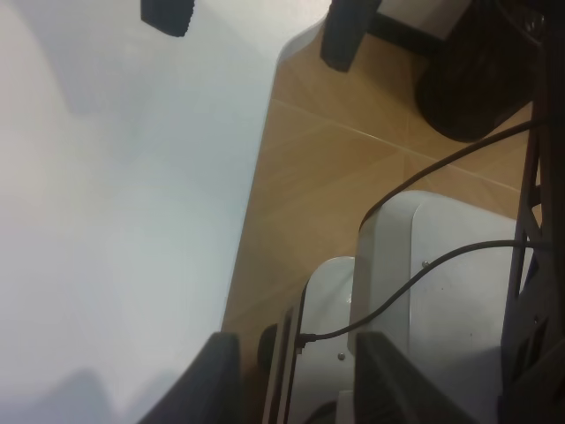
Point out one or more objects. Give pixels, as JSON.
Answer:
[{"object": "wooden floor", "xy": [335, 177]}]

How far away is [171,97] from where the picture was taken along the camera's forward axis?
0.248 metres

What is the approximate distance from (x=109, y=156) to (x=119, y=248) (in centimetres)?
4.0

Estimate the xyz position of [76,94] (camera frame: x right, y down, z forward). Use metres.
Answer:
(-0.088, -0.049, 0.232)

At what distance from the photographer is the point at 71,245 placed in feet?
0.683

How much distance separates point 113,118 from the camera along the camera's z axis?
0.234m

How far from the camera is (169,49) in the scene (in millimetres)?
258

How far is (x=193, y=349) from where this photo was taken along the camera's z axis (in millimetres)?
210

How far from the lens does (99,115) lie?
0.232 metres

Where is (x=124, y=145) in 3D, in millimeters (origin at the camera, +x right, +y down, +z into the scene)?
(-67, -27, 231)

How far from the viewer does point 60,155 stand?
220mm

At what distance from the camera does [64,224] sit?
0.690 feet
